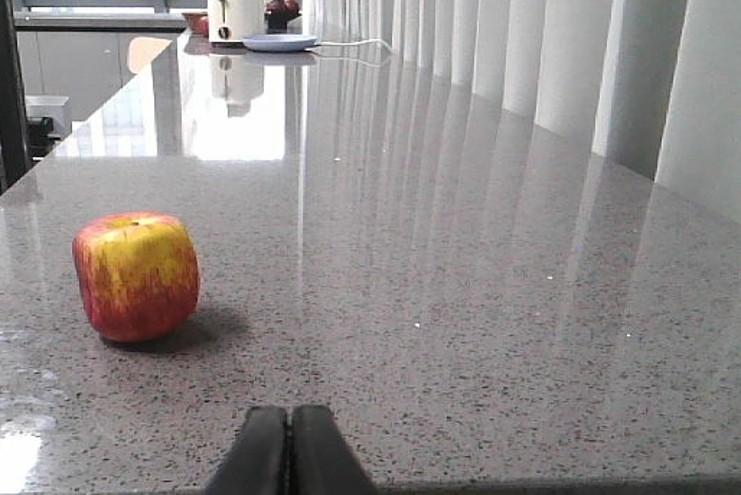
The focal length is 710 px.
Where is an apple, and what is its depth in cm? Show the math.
Pixel: (136, 260)
Endpoints: (126, 212), (151, 338)
Apparent size = sqrt((151 - 126)^2 + (338 - 212)^2) = 128 px
Real size ≈ 7.4 cm
Depth = focal length * real size / apparent size = 710 * 7.4 / 128 = 41.0 cm
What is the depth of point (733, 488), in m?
0.291
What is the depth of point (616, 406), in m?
0.340
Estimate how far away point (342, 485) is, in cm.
9.1
